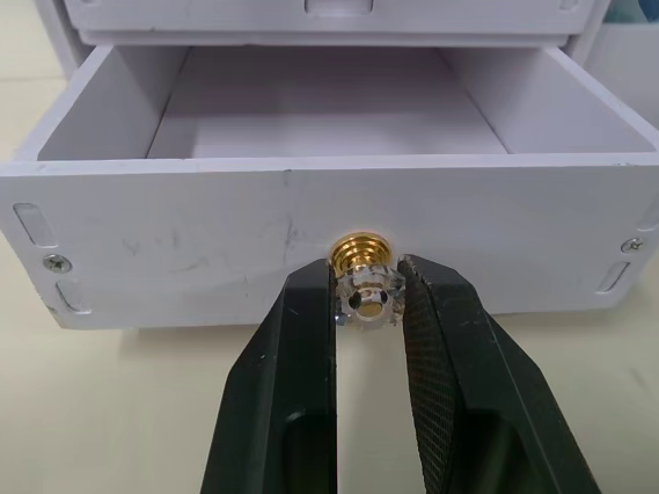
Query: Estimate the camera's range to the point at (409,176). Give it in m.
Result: 0.086
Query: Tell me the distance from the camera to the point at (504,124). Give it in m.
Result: 0.159
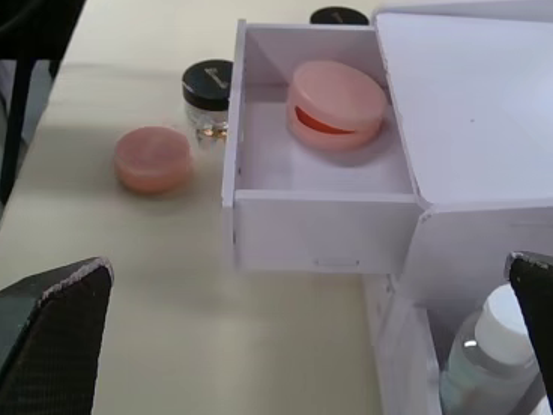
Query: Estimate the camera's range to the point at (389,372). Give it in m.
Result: 0.302
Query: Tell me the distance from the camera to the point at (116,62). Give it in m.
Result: 0.510
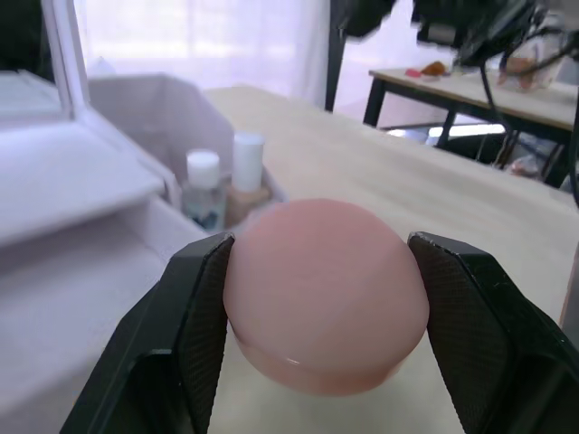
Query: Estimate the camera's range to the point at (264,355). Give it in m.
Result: 0.077
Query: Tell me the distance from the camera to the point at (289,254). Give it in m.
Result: 0.093
